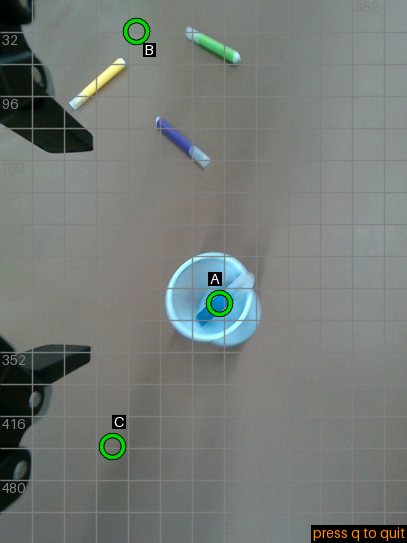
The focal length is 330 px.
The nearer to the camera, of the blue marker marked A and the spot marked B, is the blue marker marked A.
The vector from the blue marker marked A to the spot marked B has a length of 23.9 inches.
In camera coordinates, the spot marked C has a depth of 16.2 inches.
